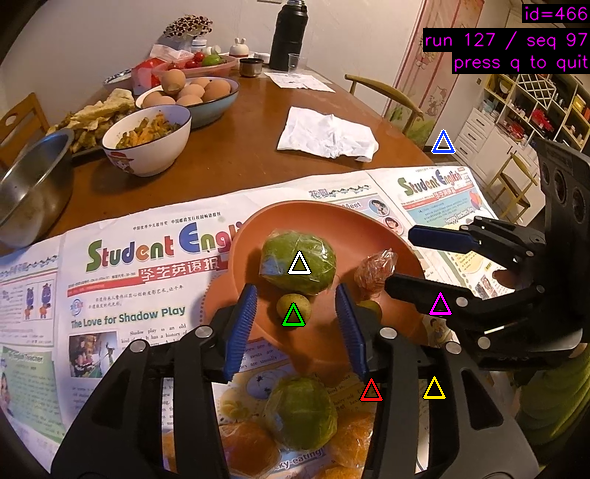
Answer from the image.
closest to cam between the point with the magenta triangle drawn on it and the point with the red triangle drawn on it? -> point with the magenta triangle drawn on it
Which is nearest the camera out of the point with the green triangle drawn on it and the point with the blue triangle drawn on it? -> point with the green triangle drawn on it
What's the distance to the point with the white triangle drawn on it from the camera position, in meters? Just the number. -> 0.145
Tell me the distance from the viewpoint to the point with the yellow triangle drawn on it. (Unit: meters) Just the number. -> 0.056
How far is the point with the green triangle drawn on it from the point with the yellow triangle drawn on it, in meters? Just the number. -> 0.101
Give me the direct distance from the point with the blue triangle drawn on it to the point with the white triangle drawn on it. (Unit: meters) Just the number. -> 2.979
